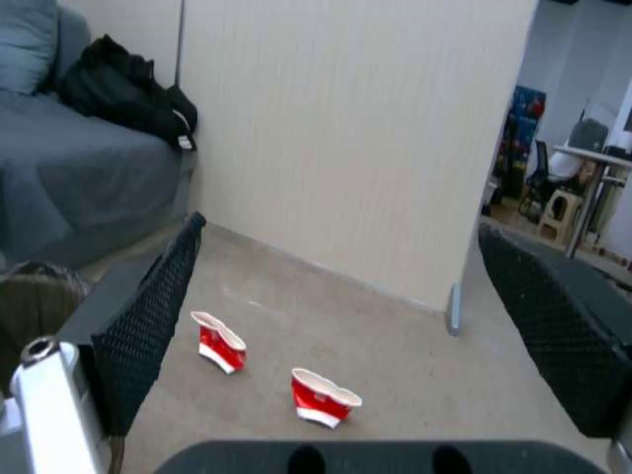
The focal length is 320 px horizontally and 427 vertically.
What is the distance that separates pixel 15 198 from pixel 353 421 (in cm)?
82.8

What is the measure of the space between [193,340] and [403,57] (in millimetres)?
1011

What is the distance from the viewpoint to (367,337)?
104.7 centimetres

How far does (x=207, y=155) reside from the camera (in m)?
1.386

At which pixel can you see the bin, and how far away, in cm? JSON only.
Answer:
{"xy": [33, 309], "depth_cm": 42.4}

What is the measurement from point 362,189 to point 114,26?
3.794 ft

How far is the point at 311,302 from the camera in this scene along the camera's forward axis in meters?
1.135

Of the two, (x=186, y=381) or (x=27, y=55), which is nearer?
(x=186, y=381)

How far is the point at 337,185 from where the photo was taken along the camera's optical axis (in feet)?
4.335

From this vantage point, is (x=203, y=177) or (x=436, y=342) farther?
(x=203, y=177)

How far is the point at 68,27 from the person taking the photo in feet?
4.185

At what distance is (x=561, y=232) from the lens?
3700 mm

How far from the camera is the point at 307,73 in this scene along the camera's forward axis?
1253mm

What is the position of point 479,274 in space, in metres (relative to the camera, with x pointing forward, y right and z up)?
(1.911, 0.965, -0.154)

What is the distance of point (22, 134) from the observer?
77.6cm

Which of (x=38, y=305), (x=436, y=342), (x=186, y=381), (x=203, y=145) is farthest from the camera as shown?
(x=203, y=145)

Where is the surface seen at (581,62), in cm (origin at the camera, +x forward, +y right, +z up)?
(590.1, 489.4, 248.3)

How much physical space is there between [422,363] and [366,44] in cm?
87.2
